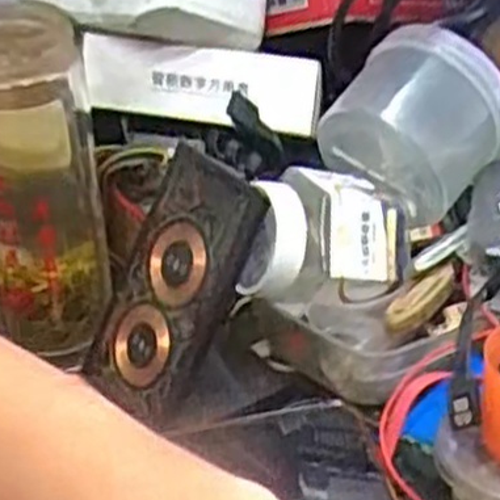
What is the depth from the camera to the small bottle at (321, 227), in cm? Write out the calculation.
Opposite edges: (251, 247), (407, 247)
Real size across the view ≈ 7.5 cm
Apparent size = 407 − 251 = 156 px
Focal length ≈ 970 px
Depth = focal length × real size / apparent size = 970 × 7.5 / 156 = 46.6 cm
